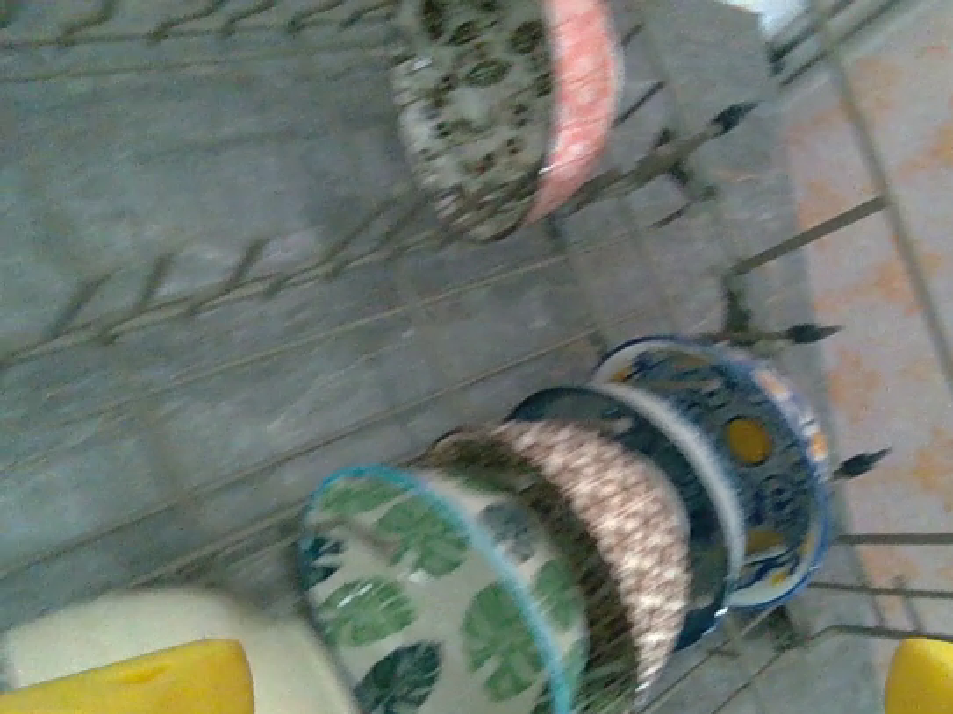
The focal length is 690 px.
Prompt: How far away from the fingertips is the blue-patterned bowl at x=730, y=393?
Response: Roughly 18.1 centimeters.

